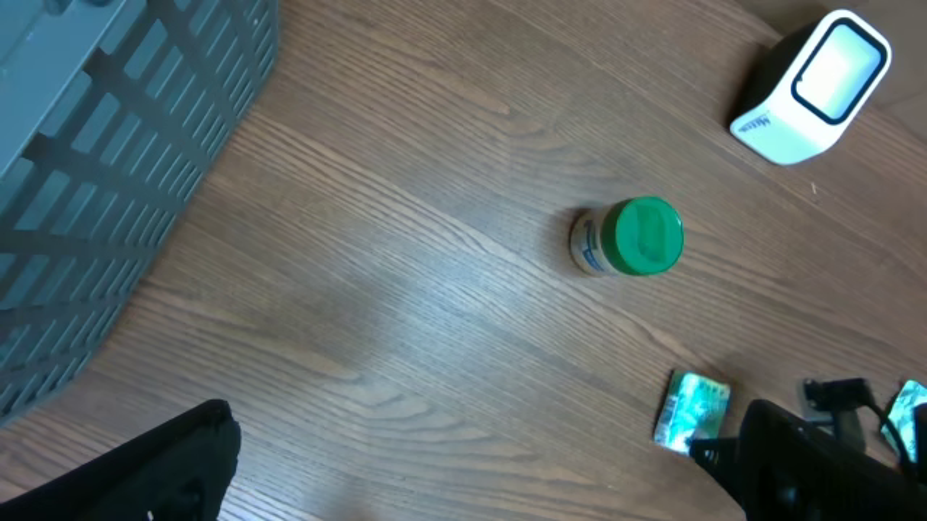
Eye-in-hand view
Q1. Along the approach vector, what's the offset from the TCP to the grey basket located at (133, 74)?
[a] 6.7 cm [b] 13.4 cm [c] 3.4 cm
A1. b

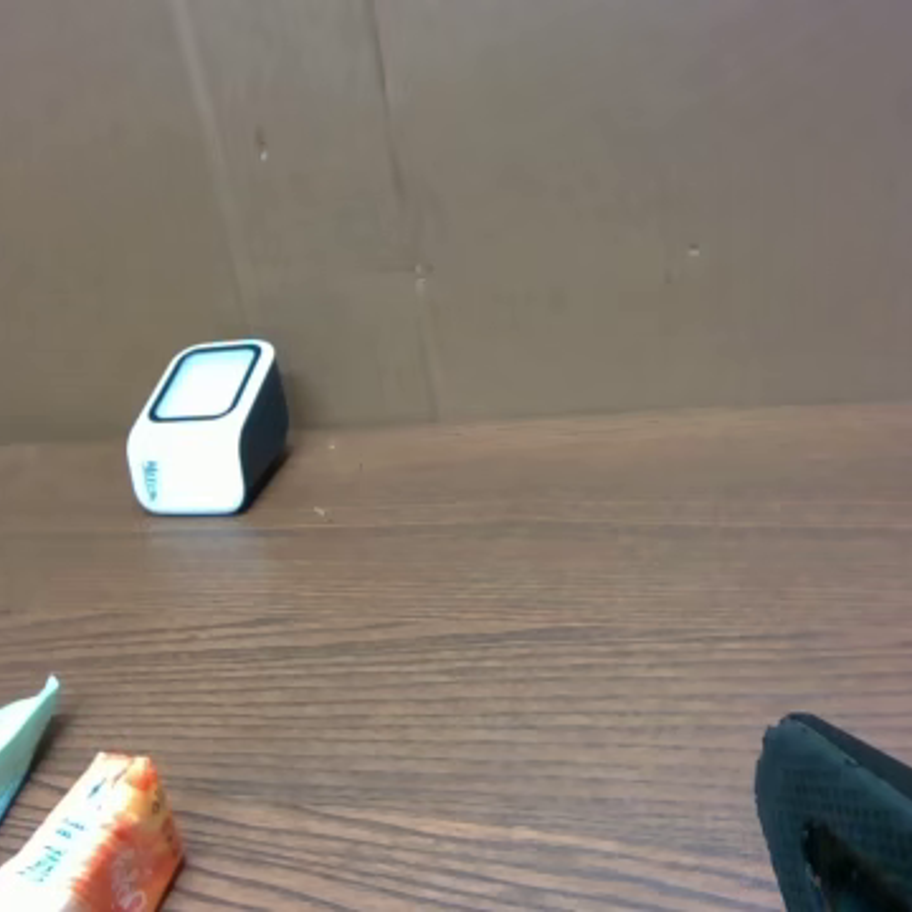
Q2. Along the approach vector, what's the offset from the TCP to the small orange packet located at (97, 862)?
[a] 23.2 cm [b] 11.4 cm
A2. b

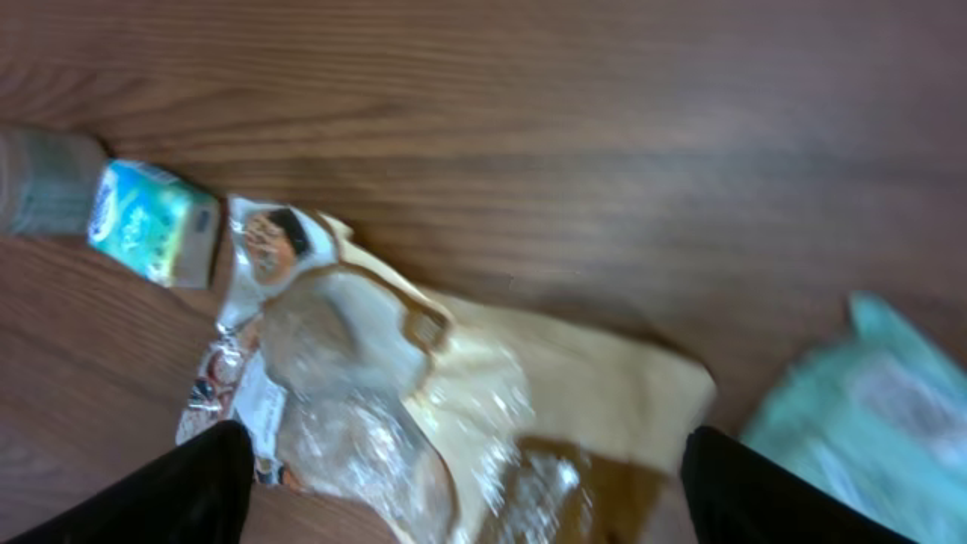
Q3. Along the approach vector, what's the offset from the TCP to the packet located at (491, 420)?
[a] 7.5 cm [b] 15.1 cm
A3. a

